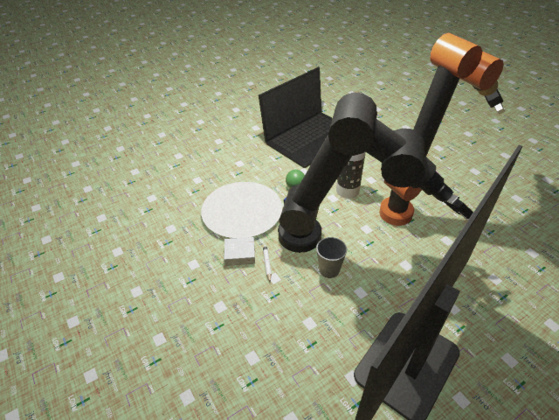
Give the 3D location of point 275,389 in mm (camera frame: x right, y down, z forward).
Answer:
(-9, 391, 913)

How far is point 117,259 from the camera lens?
1.180 metres

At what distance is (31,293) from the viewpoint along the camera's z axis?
43.38 inches

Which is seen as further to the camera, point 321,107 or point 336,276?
point 321,107

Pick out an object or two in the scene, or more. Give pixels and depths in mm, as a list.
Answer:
- monitor (445, 353): 956 mm
- laptop (295, 118): 1609 mm
- plate (241, 209): 1311 mm
- cup (331, 252): 1136 mm

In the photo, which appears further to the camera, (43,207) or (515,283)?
(43,207)

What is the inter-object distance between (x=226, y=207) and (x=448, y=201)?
0.654m

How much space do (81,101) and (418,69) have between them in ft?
5.029

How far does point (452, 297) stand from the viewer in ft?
2.448

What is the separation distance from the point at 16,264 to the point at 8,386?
36.7 centimetres

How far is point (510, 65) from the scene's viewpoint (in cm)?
199.7

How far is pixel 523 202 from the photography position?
1322mm

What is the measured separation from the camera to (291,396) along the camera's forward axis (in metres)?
0.902

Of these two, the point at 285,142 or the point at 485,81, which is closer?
the point at 485,81

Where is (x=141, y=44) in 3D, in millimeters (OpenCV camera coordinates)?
(-737, -881, 2231)

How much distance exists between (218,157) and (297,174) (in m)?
0.338

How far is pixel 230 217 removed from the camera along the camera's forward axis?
1.287m

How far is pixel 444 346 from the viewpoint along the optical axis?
3.181 ft
